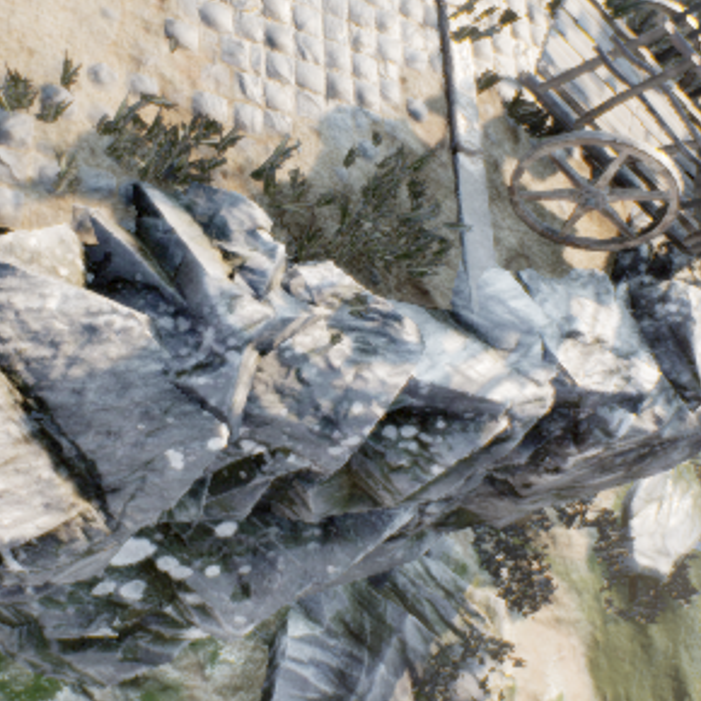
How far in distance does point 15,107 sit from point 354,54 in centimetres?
270

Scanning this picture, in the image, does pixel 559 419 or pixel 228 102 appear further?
pixel 559 419

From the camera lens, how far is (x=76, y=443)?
3916 mm

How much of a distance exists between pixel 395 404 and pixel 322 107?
2.20 m

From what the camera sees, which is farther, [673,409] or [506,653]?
[506,653]

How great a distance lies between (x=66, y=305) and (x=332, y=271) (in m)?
1.70

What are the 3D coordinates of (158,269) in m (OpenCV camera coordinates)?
(-1.12, -0.47, 4.31)

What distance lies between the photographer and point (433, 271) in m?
5.39

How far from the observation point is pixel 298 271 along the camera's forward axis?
15.4ft

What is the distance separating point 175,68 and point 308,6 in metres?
1.39

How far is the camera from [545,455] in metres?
6.53

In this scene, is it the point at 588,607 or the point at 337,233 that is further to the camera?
the point at 588,607

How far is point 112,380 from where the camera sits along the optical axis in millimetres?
3975

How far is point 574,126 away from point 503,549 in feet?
35.6

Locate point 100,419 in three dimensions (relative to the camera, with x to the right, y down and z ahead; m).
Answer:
(-1.32, 0.35, 3.95)

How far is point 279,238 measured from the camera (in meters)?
4.64

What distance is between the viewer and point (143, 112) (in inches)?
184

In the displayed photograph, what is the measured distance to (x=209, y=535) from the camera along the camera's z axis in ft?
21.0

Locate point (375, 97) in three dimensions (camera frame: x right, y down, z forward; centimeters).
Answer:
(17, -194, 585)

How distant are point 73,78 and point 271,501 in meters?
3.36

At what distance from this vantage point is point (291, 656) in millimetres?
11304

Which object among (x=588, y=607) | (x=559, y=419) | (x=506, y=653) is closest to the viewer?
(x=559, y=419)

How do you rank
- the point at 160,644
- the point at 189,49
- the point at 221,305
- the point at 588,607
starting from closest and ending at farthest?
the point at 221,305 → the point at 189,49 → the point at 160,644 → the point at 588,607
